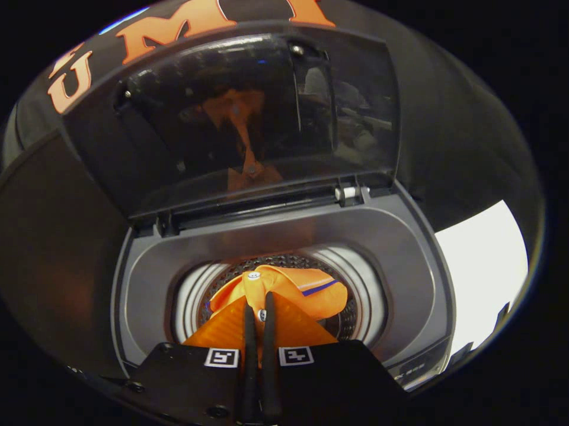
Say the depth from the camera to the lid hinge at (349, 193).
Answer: About 22.9cm.
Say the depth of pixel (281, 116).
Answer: About 18.5cm.
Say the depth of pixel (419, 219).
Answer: About 18.8cm.
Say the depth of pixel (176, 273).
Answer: About 23.7cm.
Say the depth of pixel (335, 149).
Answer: About 21.7cm.
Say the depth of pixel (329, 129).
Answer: About 20.0cm.
